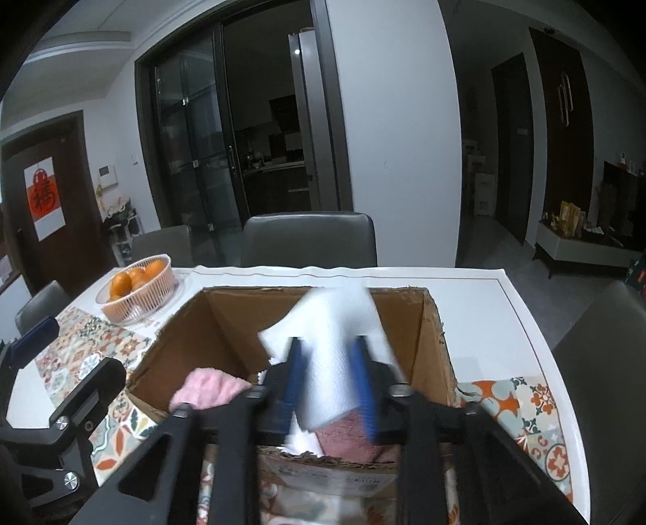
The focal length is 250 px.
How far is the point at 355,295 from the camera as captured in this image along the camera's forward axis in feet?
0.455

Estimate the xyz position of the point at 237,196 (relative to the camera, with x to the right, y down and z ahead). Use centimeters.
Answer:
(-58.9, -54.0, 151.7)

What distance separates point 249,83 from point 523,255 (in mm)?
4085

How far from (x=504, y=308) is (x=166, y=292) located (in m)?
0.746

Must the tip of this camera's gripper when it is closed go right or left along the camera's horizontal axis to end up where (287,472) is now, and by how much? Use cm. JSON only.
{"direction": "left", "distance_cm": 2.5}

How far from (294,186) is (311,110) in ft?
6.790

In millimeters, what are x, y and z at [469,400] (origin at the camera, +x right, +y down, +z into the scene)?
(174, 149, 241)

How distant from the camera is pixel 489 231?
7.933 feet

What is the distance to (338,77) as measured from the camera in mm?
940

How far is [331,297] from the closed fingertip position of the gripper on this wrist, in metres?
0.027

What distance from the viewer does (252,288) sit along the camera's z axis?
236 mm

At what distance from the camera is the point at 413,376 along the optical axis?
9.68 inches

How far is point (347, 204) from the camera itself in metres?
1.306

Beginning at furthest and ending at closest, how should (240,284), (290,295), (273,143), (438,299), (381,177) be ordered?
(273,143), (381,177), (240,284), (438,299), (290,295)

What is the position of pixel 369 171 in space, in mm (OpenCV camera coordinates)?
(220, -548, 1177)

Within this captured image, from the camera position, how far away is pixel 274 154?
135.15 inches

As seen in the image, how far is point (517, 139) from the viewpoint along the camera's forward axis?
1825mm

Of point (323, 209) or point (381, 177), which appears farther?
point (323, 209)

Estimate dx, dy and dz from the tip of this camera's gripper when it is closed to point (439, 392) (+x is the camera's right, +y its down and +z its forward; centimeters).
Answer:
(7.1, 3.6, 0.6)

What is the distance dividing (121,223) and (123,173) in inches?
18.71

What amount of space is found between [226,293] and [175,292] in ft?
1.424

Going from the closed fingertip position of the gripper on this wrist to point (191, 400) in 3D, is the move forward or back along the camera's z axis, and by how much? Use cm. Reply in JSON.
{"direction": "forward", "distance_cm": 3.5}

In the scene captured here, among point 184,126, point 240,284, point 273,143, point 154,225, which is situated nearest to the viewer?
point 240,284

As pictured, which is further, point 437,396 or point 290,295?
point 290,295

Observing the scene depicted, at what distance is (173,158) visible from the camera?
4.890ft

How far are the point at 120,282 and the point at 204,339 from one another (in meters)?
0.481

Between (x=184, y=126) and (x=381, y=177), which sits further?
(x=184, y=126)
